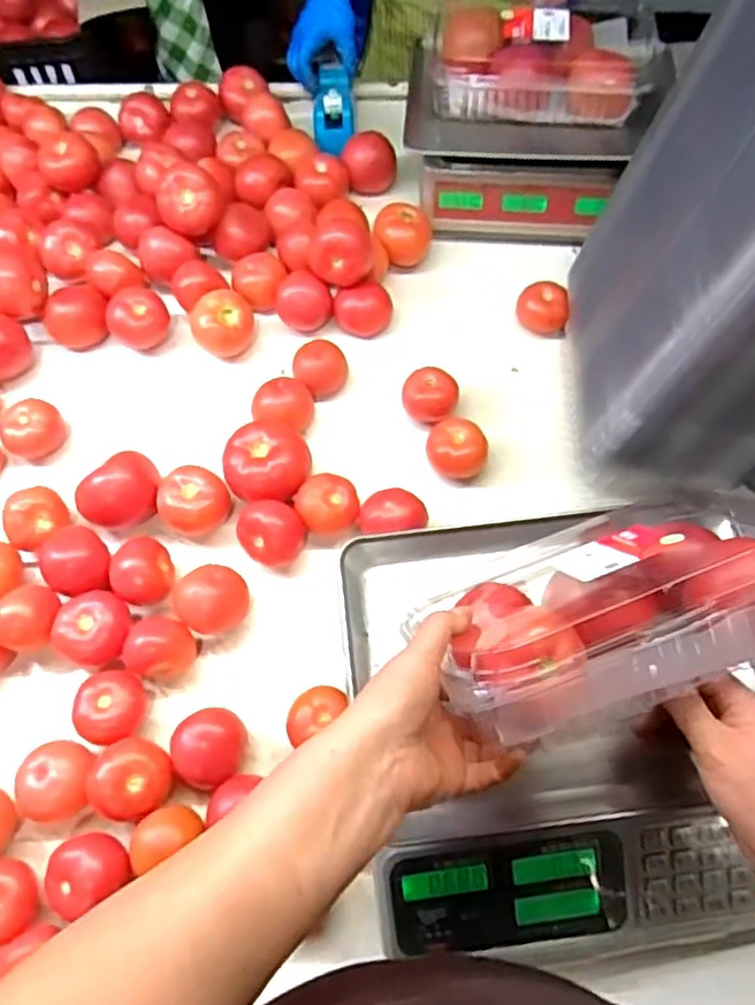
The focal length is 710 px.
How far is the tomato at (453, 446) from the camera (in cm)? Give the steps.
Opposite edges: (457, 416), (457, 483)
True span: about 7.3 cm
Span in pixels = 483 - 416 = 67 px
Distance = focal length * true span / span in pixels = 710 * 7.3 / 67 = 77.4 cm
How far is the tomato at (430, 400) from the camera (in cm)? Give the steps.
Opposite edges: (430, 366), (430, 426)
True span: about 6.8 cm
Span in pixels = 426 - 366 = 60 px
Distance = focal length * true span / span in pixels = 710 * 6.8 / 60 = 80.5 cm
